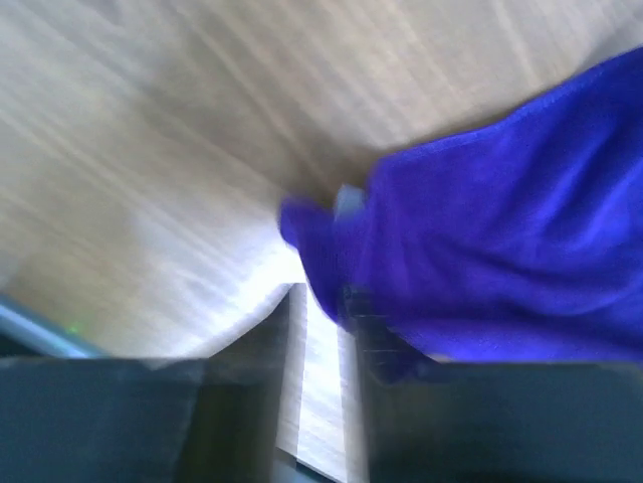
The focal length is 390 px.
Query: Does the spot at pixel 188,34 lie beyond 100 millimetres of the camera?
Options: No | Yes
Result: Yes
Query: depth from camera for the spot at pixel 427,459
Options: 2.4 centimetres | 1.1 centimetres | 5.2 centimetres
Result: 5.2 centimetres
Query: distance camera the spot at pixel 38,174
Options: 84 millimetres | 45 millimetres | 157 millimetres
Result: 157 millimetres
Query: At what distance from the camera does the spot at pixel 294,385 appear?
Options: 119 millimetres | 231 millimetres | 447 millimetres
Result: 231 millimetres
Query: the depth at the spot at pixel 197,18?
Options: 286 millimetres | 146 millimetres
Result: 146 millimetres
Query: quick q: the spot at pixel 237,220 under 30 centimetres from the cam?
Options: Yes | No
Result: Yes
